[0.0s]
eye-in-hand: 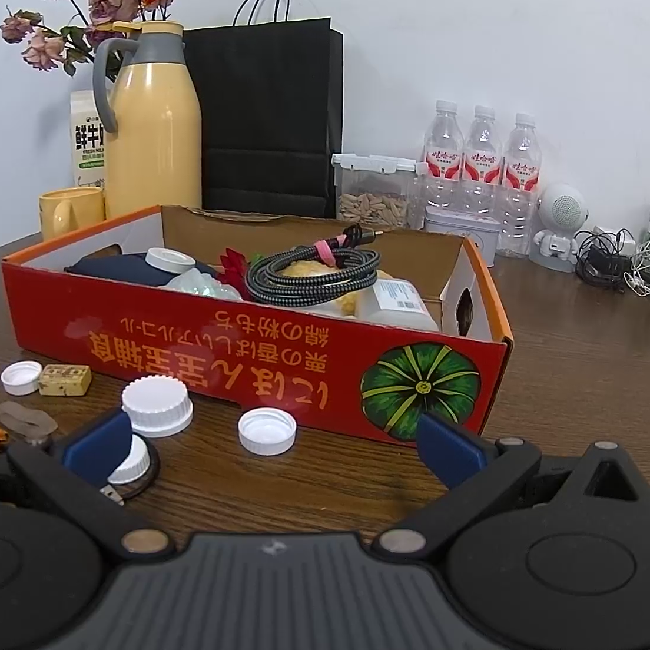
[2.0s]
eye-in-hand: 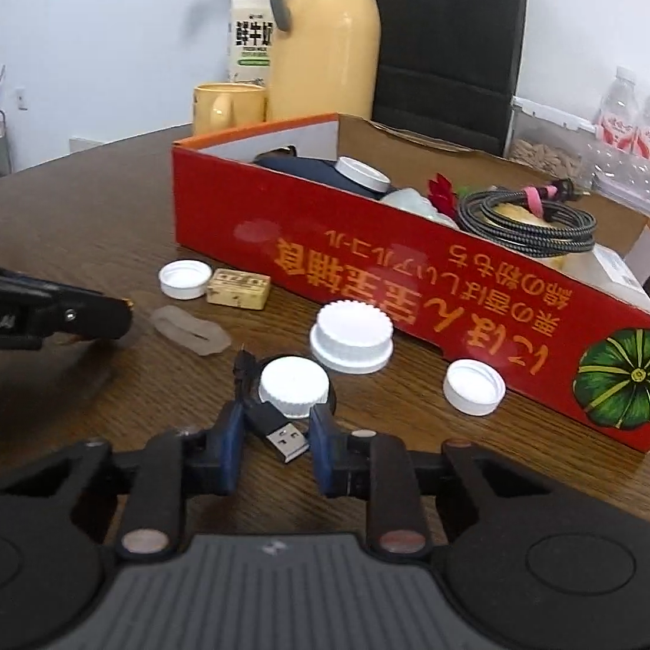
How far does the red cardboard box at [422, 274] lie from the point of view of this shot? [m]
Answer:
~0.198 metres.
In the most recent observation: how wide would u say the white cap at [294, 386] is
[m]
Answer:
~0.029 metres.
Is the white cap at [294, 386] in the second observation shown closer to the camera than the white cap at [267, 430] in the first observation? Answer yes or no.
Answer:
Yes.
